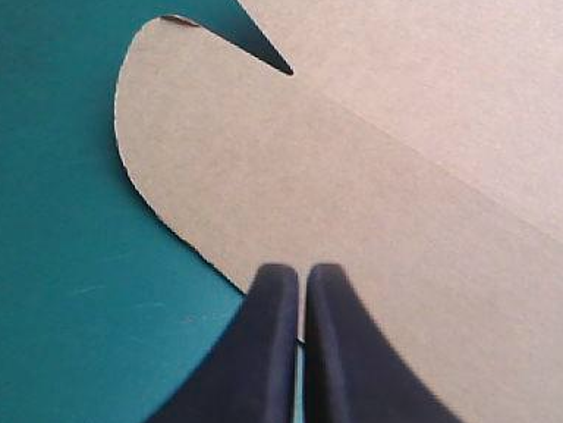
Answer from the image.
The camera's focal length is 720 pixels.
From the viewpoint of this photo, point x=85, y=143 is 37.8 centimeters away.
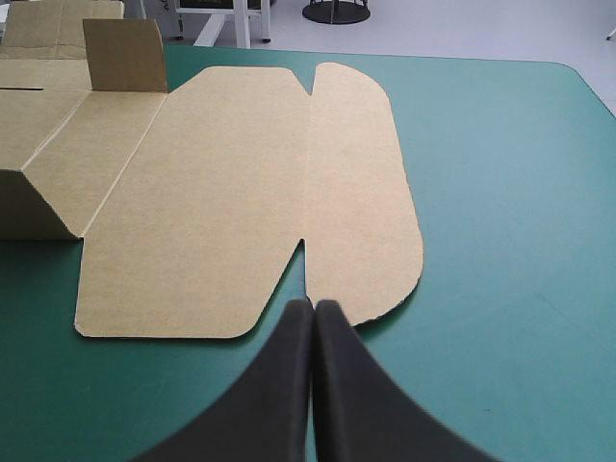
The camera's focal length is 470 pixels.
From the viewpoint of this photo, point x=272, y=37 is 261.5 centimeters away.
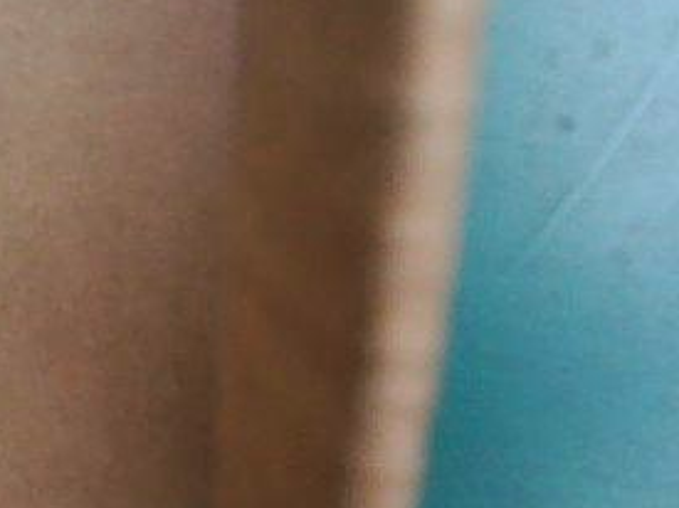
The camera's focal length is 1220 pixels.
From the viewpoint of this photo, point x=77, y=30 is 14.8 centimeters away.
